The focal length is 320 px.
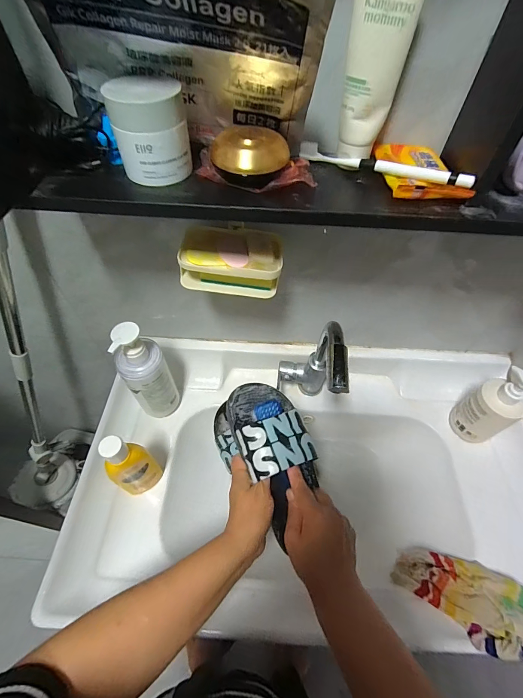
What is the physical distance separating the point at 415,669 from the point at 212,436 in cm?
45.6

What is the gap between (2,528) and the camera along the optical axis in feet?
4.17

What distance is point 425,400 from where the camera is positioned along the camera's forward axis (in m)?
0.70

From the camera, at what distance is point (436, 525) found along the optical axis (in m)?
0.60

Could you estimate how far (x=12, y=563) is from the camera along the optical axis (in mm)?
1257

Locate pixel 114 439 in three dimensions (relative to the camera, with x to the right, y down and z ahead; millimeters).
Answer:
(-202, 124, 443)

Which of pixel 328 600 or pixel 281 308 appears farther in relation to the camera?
pixel 281 308

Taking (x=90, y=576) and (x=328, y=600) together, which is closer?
(x=328, y=600)

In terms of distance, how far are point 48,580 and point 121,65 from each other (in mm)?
663

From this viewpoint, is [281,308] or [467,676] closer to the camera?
[281,308]

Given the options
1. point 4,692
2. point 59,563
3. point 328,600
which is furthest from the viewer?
point 59,563

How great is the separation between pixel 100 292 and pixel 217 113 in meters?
0.37

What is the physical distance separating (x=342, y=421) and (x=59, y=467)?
3.117 feet

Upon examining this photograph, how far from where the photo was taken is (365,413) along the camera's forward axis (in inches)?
28.51

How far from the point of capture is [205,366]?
705 mm

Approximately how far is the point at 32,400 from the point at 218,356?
436mm

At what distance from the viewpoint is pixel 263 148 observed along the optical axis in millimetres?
320

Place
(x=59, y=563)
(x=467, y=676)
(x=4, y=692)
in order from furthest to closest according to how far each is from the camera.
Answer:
(x=467, y=676) → (x=59, y=563) → (x=4, y=692)

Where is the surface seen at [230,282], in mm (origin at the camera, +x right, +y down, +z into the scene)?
(-42, -91, 443)

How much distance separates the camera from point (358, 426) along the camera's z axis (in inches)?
28.52

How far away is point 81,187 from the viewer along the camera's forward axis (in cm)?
33.5

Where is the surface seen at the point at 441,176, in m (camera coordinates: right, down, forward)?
(0.174, -0.167, 0.313)

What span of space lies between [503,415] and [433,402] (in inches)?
6.56
